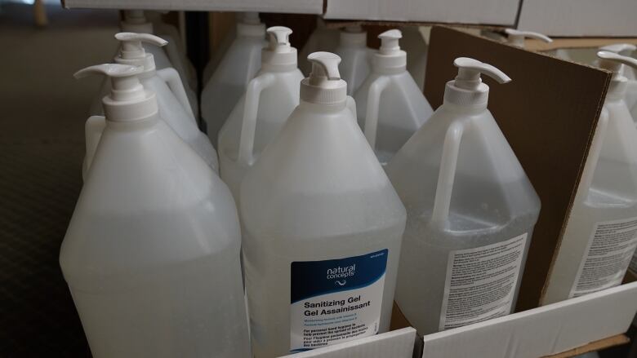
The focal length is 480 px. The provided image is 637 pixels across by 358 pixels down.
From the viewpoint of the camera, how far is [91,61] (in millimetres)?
4098

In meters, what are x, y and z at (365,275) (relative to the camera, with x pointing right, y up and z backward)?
(0.06, -0.12, -0.62)

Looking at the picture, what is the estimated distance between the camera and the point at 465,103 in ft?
2.07

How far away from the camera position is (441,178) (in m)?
0.63

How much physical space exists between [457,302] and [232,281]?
13.0 inches

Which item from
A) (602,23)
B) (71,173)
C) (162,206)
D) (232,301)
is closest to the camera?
(162,206)

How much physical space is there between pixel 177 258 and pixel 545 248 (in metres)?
0.57

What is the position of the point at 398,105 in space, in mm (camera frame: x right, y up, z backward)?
(143, 131, -854)

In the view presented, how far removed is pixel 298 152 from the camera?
22.6 inches

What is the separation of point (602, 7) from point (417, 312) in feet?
2.60

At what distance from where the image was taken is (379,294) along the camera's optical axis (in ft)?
2.15

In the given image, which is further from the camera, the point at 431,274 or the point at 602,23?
the point at 602,23

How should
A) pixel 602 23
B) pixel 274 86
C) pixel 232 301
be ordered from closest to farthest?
pixel 232 301 → pixel 274 86 → pixel 602 23

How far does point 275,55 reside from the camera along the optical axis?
2.46ft

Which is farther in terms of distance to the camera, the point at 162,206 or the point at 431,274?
the point at 431,274

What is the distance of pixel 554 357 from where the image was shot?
30.7 inches

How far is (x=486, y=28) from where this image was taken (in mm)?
979

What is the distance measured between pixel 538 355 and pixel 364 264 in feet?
1.18

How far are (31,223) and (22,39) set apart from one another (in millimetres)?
3993

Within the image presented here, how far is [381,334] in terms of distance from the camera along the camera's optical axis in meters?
0.61

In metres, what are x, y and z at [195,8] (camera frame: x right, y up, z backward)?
(-0.19, 0.26, -0.73)

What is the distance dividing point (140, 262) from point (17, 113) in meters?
3.01

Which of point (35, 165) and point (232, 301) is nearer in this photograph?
point (232, 301)
